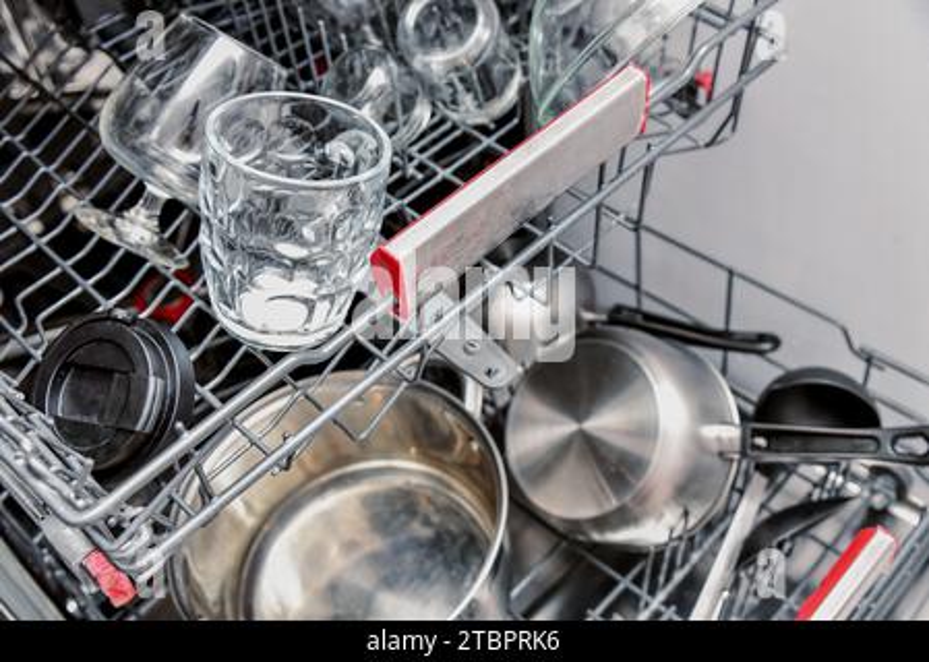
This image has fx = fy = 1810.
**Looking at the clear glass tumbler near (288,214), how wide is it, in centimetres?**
about 7.3 cm

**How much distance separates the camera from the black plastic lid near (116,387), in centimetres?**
about 74.4 cm

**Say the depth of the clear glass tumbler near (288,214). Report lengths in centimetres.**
about 71.7 cm

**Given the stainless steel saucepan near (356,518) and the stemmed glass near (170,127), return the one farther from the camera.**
the stainless steel saucepan

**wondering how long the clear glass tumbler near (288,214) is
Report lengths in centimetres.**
about 10.5 cm

